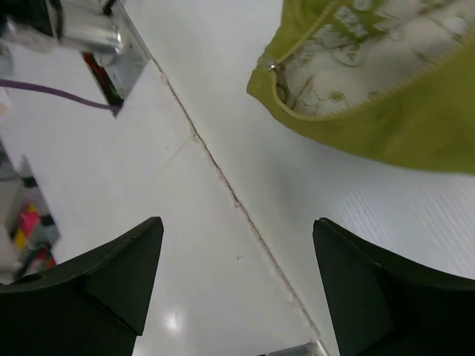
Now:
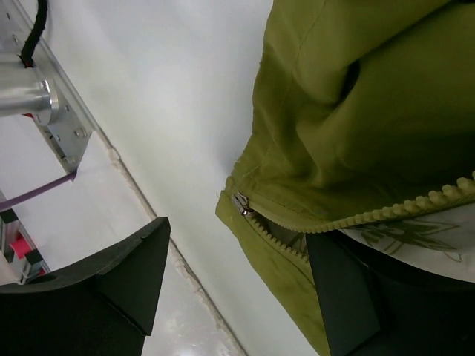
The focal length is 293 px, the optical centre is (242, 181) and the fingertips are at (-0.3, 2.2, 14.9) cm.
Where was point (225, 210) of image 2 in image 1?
[255, 83]
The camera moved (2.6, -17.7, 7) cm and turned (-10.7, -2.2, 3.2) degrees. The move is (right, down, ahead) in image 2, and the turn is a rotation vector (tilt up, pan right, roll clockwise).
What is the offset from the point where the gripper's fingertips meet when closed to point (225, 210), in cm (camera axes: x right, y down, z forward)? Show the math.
In image 1: (255, 83)
Lens distortion: small
With the camera's turn undone = (255, 83) rotated by (10.7, 2.2, -3.2) degrees = (260, 16)
Disparity in y = 16 − 210 = -194 px
Pixels from centre = 16 − 181 = -165 px
Depth = (focal length × move down − pixels from centre × move ahead) / disparity = (293 × (-17.7) − (-165) × 7) / (-194) = (-5186.1 − (-1155)) / (-194) = -4031.1 / (-194) = 20.8 cm
Right of the camera = (x − centre x) × depth / focal length = (225 − 242) × 20.8 / 293 = -1.2 cm
Down from the camera = (y − centre y) × depth / focal length = (210 − 181) × 20.8 / 293 = 2.1 cm
Offset = (right, down, depth) − fingertips = (-1.2, 2.1, 20.8) − (-0.3, 2.2, 14.9) = (-0.9, -0.1, 5.9) cm
Would closing now pinch that exact spot? no
